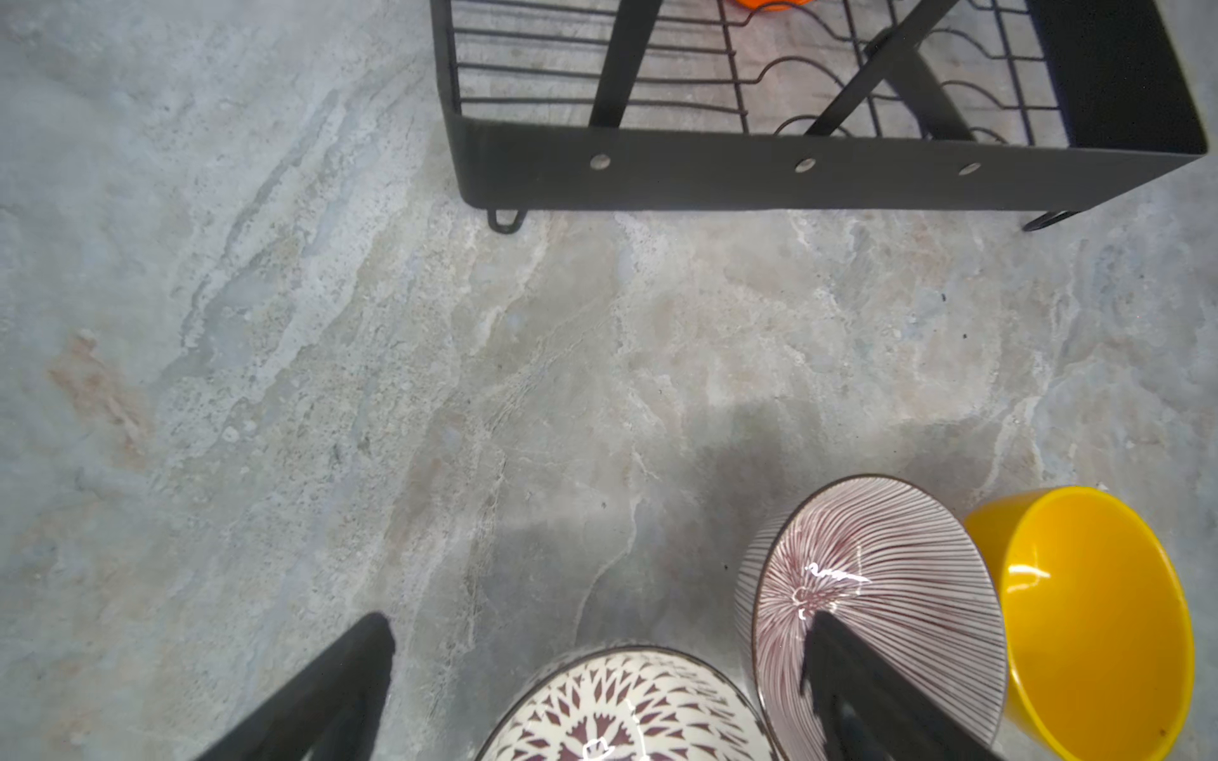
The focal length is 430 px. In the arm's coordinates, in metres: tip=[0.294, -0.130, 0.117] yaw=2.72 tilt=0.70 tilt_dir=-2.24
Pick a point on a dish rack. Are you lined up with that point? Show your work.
Dish rack: pixel (755, 91)
Spot straight below the gripper: (549, 559)
Offset right in the picture ≈ 0.124 m
Offset up in the picture ≈ 0.255 m
Picture right, in the arm's axes = (cos(yaw), sin(yaw)) = (cos(2.72), sin(2.72)) = (-0.912, 0.409)
Picture up, in the arm's axes = (-sin(yaw), cos(yaw)) = (-0.409, -0.912)
Move = offset right × picture right + offset up × picture up = 0.124 × (-0.912, 0.409) + 0.255 × (-0.409, -0.912) = (-0.217, -0.182) m
Goal = tip + move = (0.294, -0.130) + (-0.217, -0.182) = (0.077, -0.312) m
Length of the move = √((-0.217)² + (-0.182)²) = 0.283 m
Lined up (within 0.02 m)? 0.283 ≥ 0.02, so no
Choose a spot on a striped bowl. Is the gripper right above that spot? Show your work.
Striped bowl: pixel (873, 556)
Spot straight below the gripper: (549, 559)
Offset right in the picture ≈ 0.154 m
Offset up in the picture ≈ -0.002 m
Picture right, in the arm's axes = (cos(yaw), sin(yaw)) = (cos(2.72), sin(2.72)) = (-0.912, 0.409)
Picture up, in the arm's axes = (-sin(yaw), cos(yaw)) = (-0.409, -0.912)
Move = offset right × picture right + offset up × picture up = 0.154 × (-0.912, 0.409) + (-0.002) × (-0.409, -0.912) = (-0.140, 0.065) m
Goal = tip + move = (0.294, -0.130) + (-0.140, 0.065) = (0.154, -0.065) m
Length of the move = √((-0.140)² + 0.065²) = 0.154 m
Lined up (within 0.02 m)? 0.154 ≥ 0.02, so no
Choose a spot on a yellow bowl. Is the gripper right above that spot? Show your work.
Yellow bowl: pixel (1076, 559)
Spot straight below the gripper: (549, 559)
Offset right in the picture ≈ 0.270 m
Offset up in the picture ≈ -0.007 m
Picture right, in the arm's axes = (cos(yaw), sin(yaw)) = (cos(2.72), sin(2.72)) = (-0.912, 0.409)
Picture up, in the arm's axes = (-sin(yaw), cos(yaw)) = (-0.409, -0.912)
Move = offset right × picture right + offset up × picture up = 0.270 × (-0.912, 0.409) + (-0.007) × (-0.409, -0.912) = (-0.243, 0.117) m
Goal = tip + move = (0.294, -0.130) + (-0.243, 0.117) = (0.051, -0.013) m
Length of the move = √((-0.243)² + 0.117²) = 0.270 m
Lined up (within 0.02 m)? 0.270 ≥ 0.02, so no
